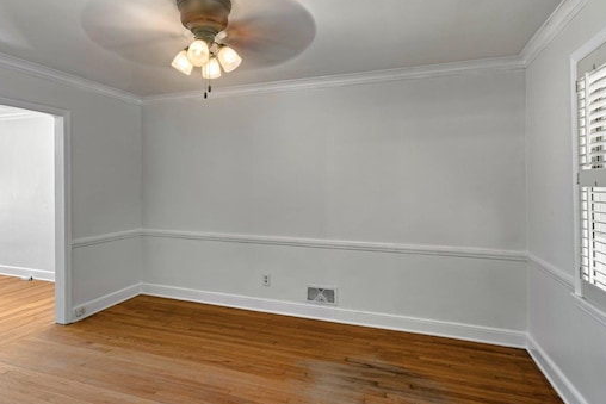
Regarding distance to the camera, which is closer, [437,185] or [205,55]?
[205,55]

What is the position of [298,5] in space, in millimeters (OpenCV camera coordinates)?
(-31, -1197, 2058)

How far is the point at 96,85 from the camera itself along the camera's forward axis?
3549mm

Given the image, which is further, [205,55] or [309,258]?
[309,258]

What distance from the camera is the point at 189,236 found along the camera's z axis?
412 centimetres

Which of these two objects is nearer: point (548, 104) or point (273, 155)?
point (548, 104)

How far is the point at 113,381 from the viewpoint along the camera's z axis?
7.92 ft

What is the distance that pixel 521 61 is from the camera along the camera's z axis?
10.0 ft

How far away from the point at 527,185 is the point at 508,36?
4.05 ft

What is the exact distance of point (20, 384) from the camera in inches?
91.4

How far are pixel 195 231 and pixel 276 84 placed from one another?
6.47ft

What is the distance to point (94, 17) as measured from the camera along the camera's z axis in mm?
2080

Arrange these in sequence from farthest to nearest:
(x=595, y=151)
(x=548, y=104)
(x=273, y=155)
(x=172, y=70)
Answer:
(x=273, y=155) → (x=172, y=70) → (x=548, y=104) → (x=595, y=151)

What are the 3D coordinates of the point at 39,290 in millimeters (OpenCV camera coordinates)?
(-3550, 1187, 4427)

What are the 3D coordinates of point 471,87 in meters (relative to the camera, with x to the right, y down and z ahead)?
(1.51, -1.04, 3.21)

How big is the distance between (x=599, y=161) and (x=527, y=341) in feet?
6.23

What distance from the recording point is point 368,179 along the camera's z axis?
11.5ft

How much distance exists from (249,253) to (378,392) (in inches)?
77.8

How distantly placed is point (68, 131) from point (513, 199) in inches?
168

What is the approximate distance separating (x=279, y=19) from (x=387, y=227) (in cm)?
214

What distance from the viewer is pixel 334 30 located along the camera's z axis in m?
2.44

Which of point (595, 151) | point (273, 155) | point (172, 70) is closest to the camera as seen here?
point (595, 151)

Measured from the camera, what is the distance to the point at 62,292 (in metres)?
3.36
